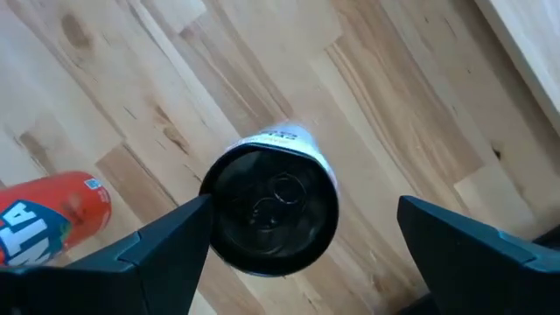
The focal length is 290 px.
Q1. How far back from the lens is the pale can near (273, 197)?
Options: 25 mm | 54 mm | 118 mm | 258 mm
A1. 118 mm

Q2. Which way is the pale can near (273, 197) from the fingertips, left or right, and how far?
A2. Left 16 mm

